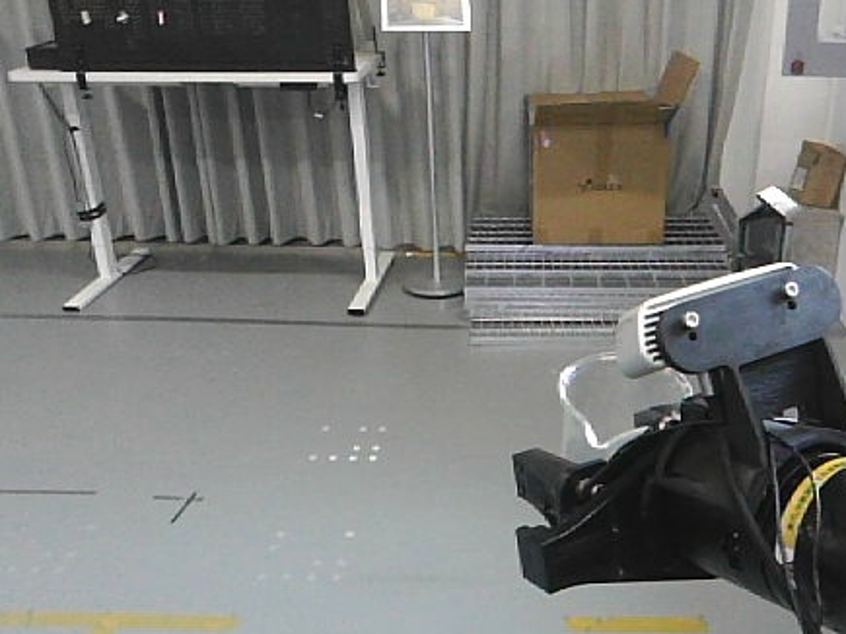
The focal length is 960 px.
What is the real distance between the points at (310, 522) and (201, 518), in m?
0.27
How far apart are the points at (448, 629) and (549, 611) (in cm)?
21.5
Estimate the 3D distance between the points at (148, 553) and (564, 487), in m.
2.13
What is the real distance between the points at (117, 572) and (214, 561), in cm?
22.6
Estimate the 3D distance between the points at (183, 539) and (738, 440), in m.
2.14
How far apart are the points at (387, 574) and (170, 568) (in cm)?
53.8
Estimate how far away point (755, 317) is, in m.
0.32
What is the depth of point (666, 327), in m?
0.31
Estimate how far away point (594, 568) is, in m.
0.35
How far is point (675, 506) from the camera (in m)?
0.36
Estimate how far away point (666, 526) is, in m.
0.36
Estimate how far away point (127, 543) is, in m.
2.29
